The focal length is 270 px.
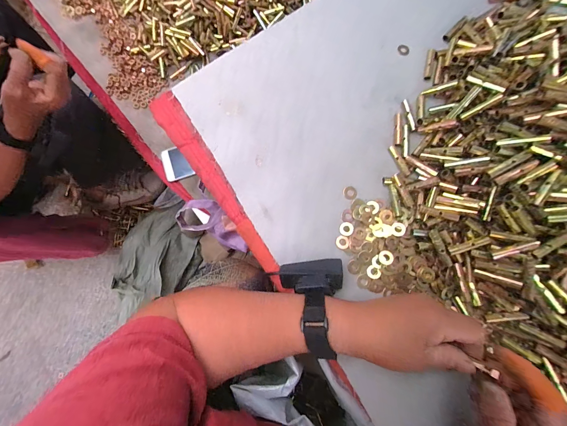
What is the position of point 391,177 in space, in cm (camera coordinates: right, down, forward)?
(13.6, -4.5, 34.3)

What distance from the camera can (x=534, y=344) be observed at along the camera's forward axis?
312 mm

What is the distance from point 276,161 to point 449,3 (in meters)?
0.34

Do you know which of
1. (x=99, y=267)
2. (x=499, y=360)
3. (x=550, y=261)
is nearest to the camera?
(x=499, y=360)

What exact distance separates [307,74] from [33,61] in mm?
385

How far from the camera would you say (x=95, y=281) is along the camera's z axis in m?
0.94

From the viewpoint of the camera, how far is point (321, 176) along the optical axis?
1.145 feet

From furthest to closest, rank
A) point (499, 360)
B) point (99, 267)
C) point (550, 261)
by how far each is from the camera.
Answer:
1. point (99, 267)
2. point (550, 261)
3. point (499, 360)

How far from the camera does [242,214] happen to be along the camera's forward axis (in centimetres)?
34.2

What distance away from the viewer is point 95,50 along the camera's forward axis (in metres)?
0.61

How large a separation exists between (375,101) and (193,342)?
0.36 meters

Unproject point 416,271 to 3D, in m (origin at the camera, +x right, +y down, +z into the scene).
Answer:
(0.156, 0.069, 0.320)

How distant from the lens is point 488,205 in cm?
30.9

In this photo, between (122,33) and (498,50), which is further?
(122,33)

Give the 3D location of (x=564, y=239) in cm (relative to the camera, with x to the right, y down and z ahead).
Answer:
(28.5, 2.7, 27.7)

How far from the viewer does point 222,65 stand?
14.47 inches

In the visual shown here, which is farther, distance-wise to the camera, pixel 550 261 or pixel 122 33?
pixel 122 33

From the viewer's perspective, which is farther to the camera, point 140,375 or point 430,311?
point 430,311

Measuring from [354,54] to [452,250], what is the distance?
11.11 inches

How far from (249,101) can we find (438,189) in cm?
25.8

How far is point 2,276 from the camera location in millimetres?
941

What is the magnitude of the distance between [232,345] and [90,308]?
0.90m

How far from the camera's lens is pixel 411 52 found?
0.38 metres
